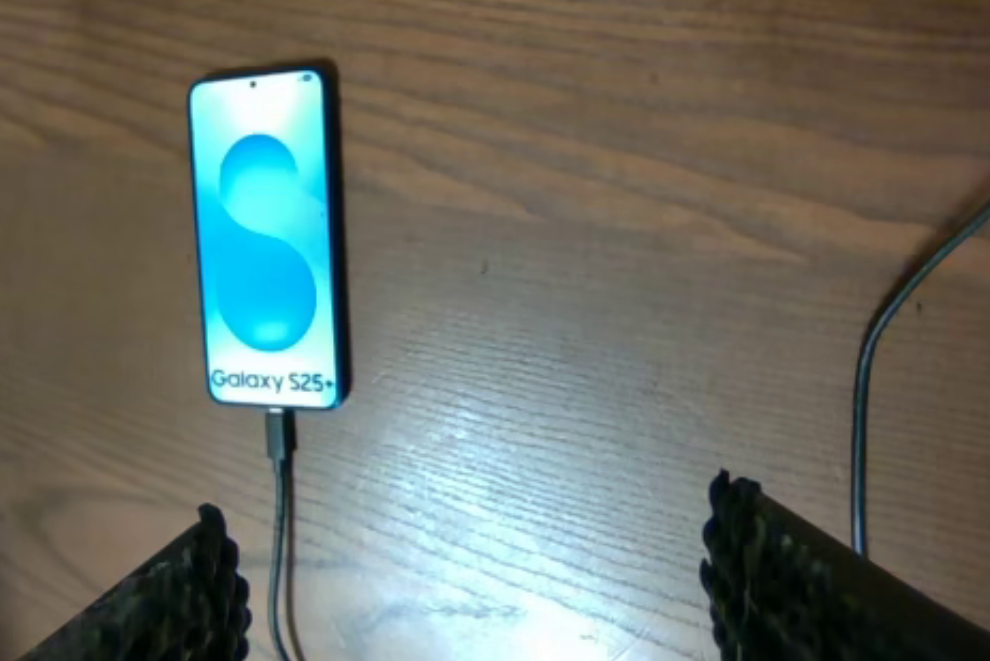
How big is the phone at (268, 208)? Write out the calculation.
Physical size ~ 15.7 cm
Edge pixels: (261, 69), (278, 406)
Size in pixels = sqrt((278 - 261)**2 + (406 - 69)**2) = 337 px
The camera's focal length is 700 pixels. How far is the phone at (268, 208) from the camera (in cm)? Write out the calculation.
Distance = focal length * physical size / size in pixels = 700 * 15.7 / 337 = 32.6 cm
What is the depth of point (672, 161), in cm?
27.7
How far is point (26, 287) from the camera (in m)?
0.382
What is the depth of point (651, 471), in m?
0.294
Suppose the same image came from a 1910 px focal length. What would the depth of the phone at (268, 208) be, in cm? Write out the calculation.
Distance = focal length * physical size / size in pixels = 1910 * 15.7 / 337 = 89.0 cm
